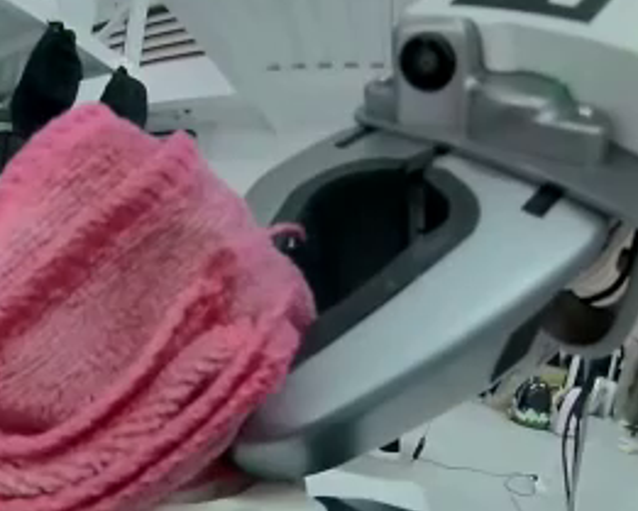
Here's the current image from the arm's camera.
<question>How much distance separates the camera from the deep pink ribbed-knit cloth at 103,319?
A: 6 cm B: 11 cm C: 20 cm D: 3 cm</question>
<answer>A</answer>
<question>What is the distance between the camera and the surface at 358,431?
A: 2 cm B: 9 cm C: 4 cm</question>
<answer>B</answer>
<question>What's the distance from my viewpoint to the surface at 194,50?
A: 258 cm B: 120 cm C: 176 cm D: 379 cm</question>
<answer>D</answer>
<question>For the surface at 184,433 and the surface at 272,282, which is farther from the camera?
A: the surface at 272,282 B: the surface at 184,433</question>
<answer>A</answer>
